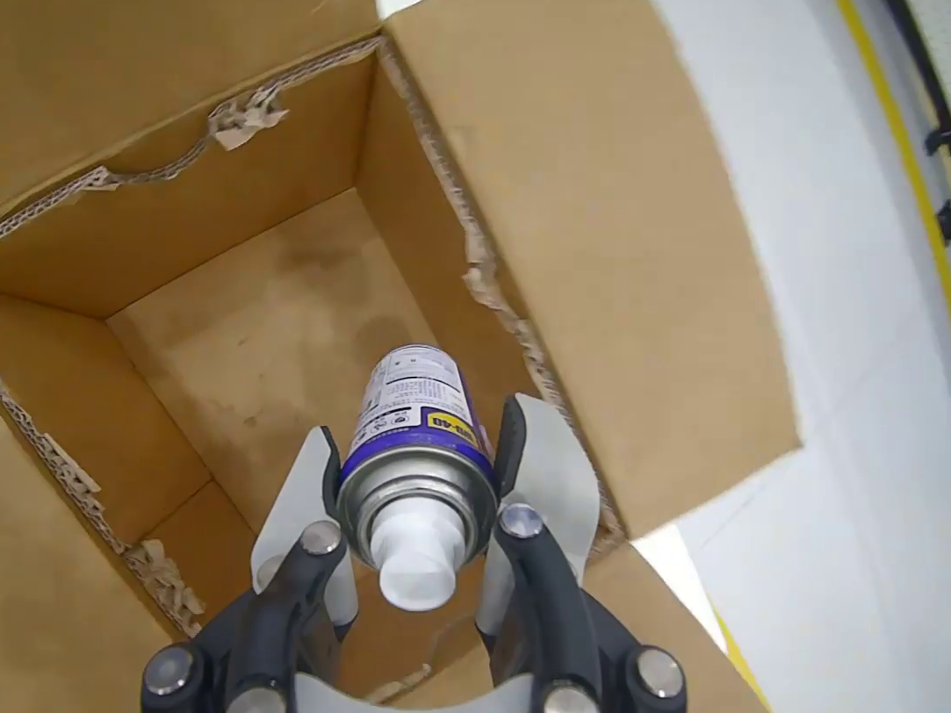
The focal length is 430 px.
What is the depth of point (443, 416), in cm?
11.0
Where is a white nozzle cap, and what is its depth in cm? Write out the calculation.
Location: (416, 544)
Edge pixels: (417, 497), (417, 610)
Size in pixels = 610 - 497 = 113 px
Real size ≈ 2.3 cm
Distance = focal length × real size / size in pixels = 430 × 2.3 / 113 = 8.8 cm
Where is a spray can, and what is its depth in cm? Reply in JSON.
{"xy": [416, 499], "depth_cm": 9.4}
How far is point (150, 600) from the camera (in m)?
0.20
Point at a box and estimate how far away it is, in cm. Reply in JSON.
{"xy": [178, 190], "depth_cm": 21.1}
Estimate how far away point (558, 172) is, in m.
0.20
